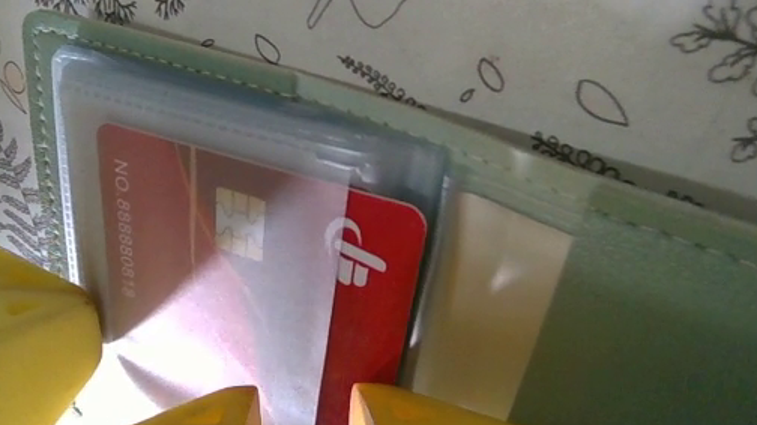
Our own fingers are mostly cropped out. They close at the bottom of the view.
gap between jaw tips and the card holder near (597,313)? ~46 mm.
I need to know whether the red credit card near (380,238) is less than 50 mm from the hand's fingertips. Yes.
